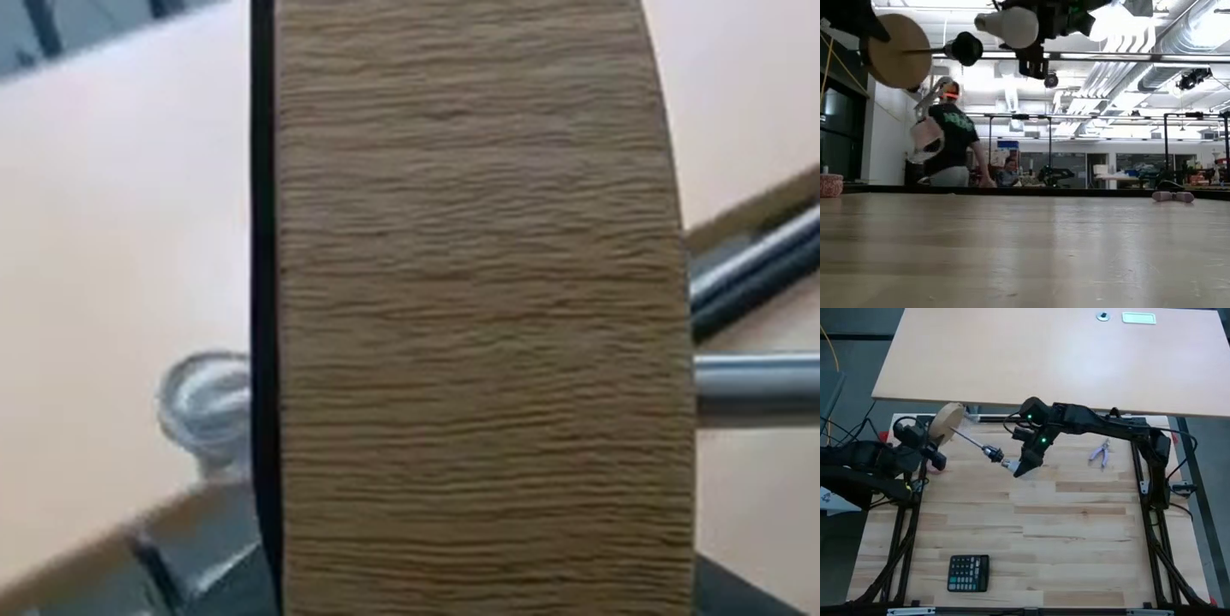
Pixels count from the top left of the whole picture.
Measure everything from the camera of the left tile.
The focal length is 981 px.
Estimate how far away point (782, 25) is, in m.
0.892
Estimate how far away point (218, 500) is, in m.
0.570
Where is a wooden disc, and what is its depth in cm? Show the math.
Pixel: (468, 330)
Endpoints: (271, 388), (693, 383)
Size in pixels = sqrt((693 - 271)^2 + (388 - 383)^2) = 422 px
Actual size: about 3.5 cm
Distance from the camera = focal length * actual size / size in pixels = 981 * 3.5 / 422 = 8.1 cm
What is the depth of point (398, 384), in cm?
8.1
